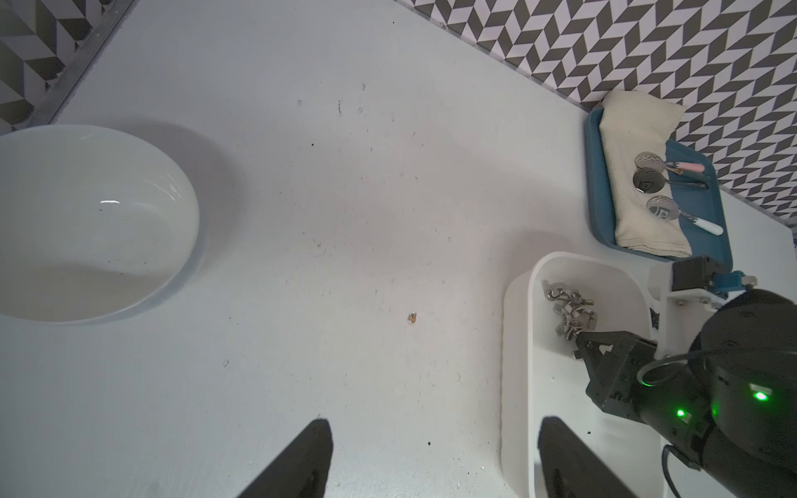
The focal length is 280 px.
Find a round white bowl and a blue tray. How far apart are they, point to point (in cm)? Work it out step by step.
Round white bowl: pixel (101, 208), depth ≈ 22.8 cm
Blue tray: pixel (701, 203), depth ≈ 51.5 cm
Difference in the image plane ≈ 79.0 cm
Depth difference = 51.5 - 22.8 = 28.7 cm
Distance = sqrt(difference in the image plane^2 + depth difference^2) = sqrt(79.0^2 + 28.7^2) = 84.1 cm
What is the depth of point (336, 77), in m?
0.339
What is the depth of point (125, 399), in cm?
21.2
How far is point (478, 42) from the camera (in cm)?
43.6
